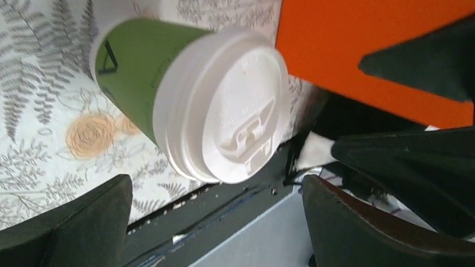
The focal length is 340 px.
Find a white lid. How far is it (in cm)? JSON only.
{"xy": [223, 101], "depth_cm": 16.3}
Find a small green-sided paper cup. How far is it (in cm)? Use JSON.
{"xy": [142, 44], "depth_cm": 19.5}
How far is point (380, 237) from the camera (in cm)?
7.7
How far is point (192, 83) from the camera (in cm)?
15.6
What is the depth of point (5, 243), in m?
0.069
